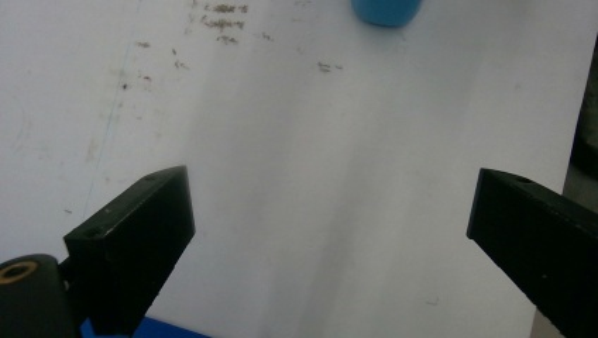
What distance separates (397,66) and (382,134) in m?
0.046

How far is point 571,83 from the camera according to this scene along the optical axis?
19.3 centimetres

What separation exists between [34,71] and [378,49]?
0.240 metres

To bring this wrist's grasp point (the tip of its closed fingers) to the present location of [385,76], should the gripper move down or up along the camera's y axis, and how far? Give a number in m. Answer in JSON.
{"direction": "up", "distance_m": 0.068}

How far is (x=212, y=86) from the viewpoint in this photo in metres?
0.206

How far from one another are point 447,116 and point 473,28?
0.198ft

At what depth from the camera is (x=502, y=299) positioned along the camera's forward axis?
189 mm

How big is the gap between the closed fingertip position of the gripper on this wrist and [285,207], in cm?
8.9

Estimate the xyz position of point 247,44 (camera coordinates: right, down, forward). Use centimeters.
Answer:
(-3.5, -8.5, 20.6)

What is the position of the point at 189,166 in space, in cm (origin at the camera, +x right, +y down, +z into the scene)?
(-7.3, -0.2, 20.5)

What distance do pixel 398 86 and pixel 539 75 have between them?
0.090 meters

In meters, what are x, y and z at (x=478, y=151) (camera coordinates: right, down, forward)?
(0.114, -0.011, 0.194)

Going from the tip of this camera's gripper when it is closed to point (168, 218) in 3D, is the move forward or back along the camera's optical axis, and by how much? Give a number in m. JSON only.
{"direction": "back", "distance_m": 0.031}

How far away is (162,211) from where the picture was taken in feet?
0.262

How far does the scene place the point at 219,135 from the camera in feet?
0.670

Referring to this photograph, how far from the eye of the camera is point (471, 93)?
19.6cm

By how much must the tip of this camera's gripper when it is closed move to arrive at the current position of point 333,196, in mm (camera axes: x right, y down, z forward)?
(12, 10, 84)

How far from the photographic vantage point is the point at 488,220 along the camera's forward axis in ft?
0.251

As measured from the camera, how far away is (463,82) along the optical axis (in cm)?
19.7

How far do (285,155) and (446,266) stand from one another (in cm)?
12.4

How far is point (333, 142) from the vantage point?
0.200m

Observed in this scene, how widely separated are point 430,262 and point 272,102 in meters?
0.145
